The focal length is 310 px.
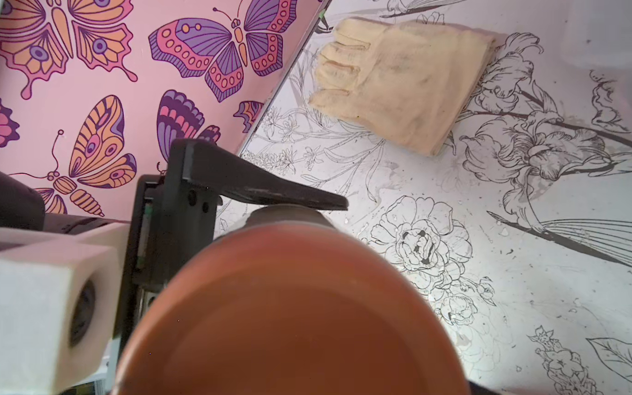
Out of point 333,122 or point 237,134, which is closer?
point 333,122

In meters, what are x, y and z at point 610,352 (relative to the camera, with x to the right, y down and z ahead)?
(0.221, 0.110, 0.254)

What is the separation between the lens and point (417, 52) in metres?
0.401

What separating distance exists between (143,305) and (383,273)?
124 mm

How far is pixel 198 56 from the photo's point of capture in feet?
1.745

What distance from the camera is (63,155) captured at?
0.489 meters

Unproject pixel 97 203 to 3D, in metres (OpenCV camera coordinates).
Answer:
(-0.425, 0.010, 0.565)

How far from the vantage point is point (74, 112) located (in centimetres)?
46.6

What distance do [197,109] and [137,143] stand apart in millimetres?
124

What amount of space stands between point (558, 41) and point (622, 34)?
0.816ft

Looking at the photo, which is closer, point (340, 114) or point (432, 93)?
point (432, 93)

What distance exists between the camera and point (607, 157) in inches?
11.11

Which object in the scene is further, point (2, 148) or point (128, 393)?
point (2, 148)

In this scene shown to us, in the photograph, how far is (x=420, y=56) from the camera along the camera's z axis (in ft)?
1.306

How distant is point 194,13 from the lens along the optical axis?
1.618 ft

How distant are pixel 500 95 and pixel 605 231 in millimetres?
149

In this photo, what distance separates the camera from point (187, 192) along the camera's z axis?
0.472 ft
